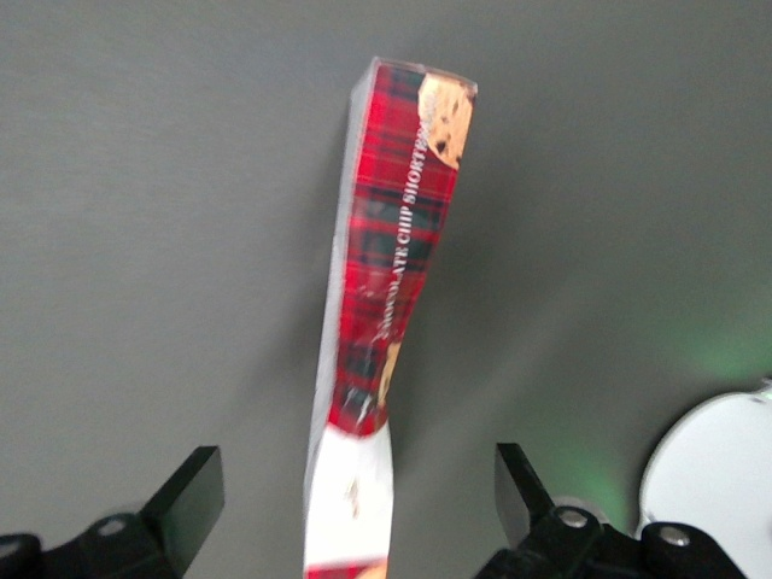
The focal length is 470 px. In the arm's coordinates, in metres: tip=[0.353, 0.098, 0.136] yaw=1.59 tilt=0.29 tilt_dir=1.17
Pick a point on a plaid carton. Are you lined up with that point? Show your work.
Plaid carton: at (398, 241)
Where the gripper would land: (340, 405)
Offset right in the picture ≈ 0.023 m
Offset up in the picture ≈ 0.067 m
Picture right, in the arm's axes = (cos(yaw), sin(yaw)) = (cos(1.59), sin(1.59)) = (-0.019, 1.000)
Picture up, in the arm's axes = (-sin(yaw), cos(yaw)) = (-1.000, -0.019)
Move = offset right · picture right + offset up · picture up = 0.023 · (-0.019, 1.000) + 0.067 · (-1.000, -0.019) = (-0.067, 0.022) m
Goal = tip + move = (0.353, 0.098) + (-0.067, 0.022) = (0.286, 0.120) m
Distance to move = √((-0.067)² + 0.022²) = 0.071 m
Lined up (within 0.02 m)? 0.071 ≥ 0.02, so no
